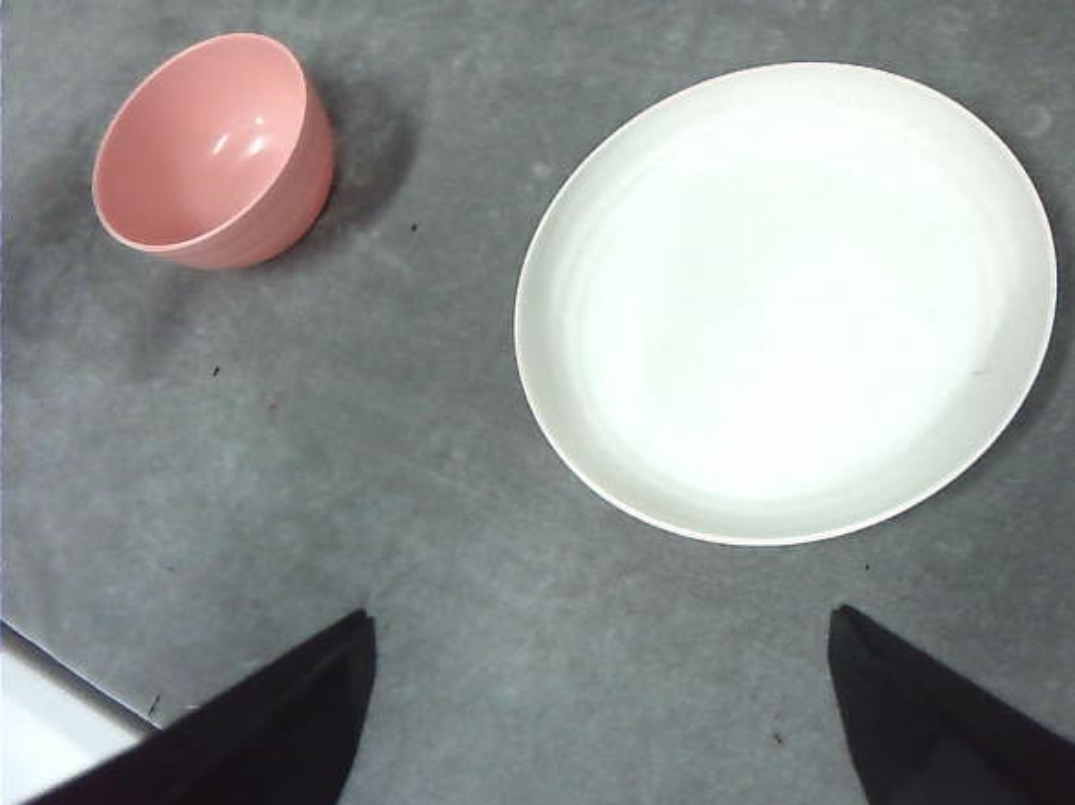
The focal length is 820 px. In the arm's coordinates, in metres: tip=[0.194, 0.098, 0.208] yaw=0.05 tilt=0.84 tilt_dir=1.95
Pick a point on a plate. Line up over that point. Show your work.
Plate: pixel (786, 299)
Where the gripper would land: (784, 729)
Gap right in the picture ≈ 0.015 m
Gap up in the picture ≈ 0.164 m
Picture right, in the arm's axes = (cos(yaw), sin(yaw)) = (cos(0.05), sin(0.05)) = (0.999, 0.050)
Picture up, in the arm's axes = (-sin(yaw), cos(yaw)) = (-0.050, 0.999)
Move = gap right · picture right + gap up · picture up = 0.015 · (0.999, 0.050) + 0.164 · (-0.050, 0.999) = (0.007, 0.165) m
New position = tip + move = (0.194, 0.098) + (0.007, 0.165) = (0.201, 0.263) m
Length of the move = √(0.007² + 0.165²) = 0.165 m
Lined up to begin with (within 0.02 m)? 0.165 ≥ 0.02, so no
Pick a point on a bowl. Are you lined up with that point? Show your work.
Bowl: pixel (217, 151)
Where the gripper would land: (784, 729)
Gap right in the picture ≈ -0.269 m
Gap up in the picture ≈ 0.292 m
Picture right, in the arm's axes = (cos(yaw), sin(yaw)) = (cos(0.05), sin(0.05)) = (0.999, 0.050)
Picture up, in the arm's axes = (-sin(yaw), cos(yaw)) = (-0.050, 0.999)
Move = gap right · picture right + gap up · picture up = -0.269 · (0.999, 0.050) + 0.292 · (-0.050, 0.999) = (-0.283, 0.278) m
New position = tip + move = (0.194, 0.098) + (-0.283, 0.278) = (-0.089, 0.376) m
Length of the move = √((-0.283)² + 0.278²) = 0.397 m
Lined up (within 0.02 m)? 0.397 ≥ 0.02, so no
